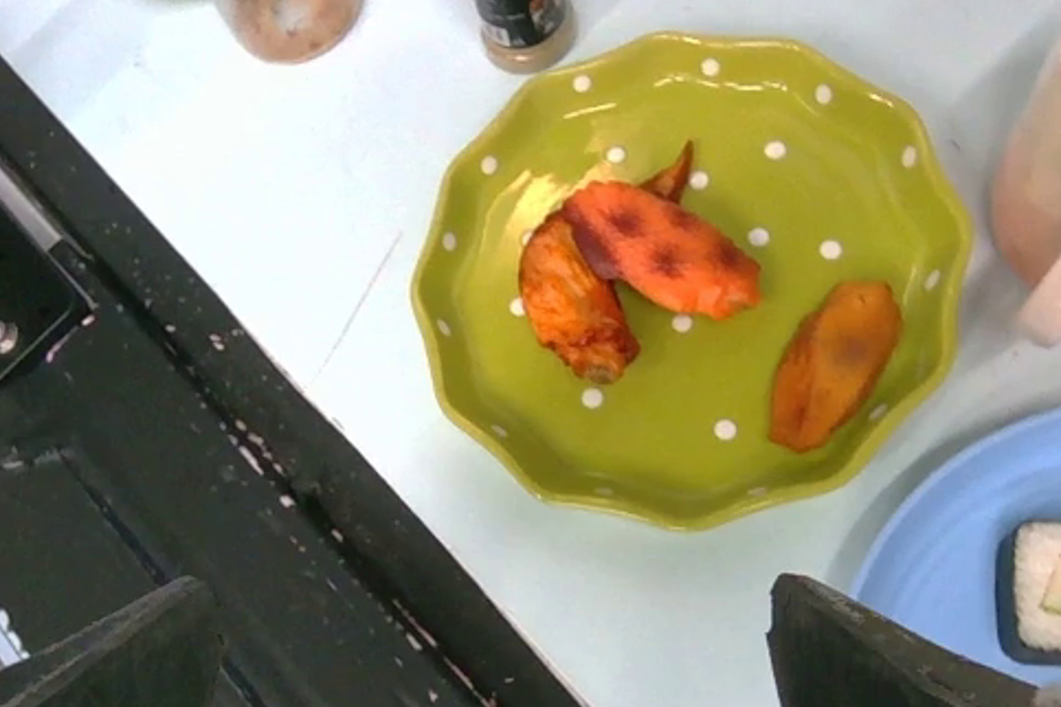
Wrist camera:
Toward the jar at pixel (277, 5), the green plate at pixel (820, 185) must move in the image in this vertical direction: up.
from the camera's view, the jar at pixel (277, 5) is, relative to the green plate at pixel (820, 185), on the left.
